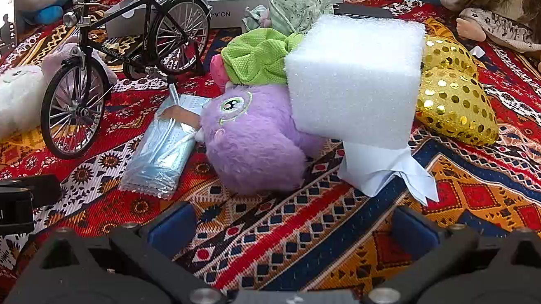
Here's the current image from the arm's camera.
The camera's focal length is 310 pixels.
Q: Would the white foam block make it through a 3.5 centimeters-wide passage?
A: no
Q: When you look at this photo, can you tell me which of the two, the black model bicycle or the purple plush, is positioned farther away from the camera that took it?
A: the black model bicycle
